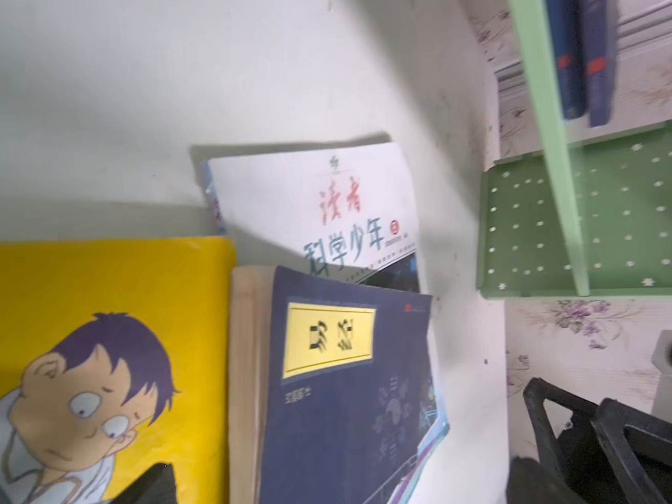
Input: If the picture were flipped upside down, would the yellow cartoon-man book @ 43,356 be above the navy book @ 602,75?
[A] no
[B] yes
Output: [B] yes
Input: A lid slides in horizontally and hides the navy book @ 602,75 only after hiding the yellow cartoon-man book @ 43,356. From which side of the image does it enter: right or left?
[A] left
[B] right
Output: [A] left
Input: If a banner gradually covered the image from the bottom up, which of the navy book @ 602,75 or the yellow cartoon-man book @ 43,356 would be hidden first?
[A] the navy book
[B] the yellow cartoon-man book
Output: [B] the yellow cartoon-man book
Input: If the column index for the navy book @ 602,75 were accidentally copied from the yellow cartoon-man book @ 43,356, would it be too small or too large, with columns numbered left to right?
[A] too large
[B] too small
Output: [B] too small
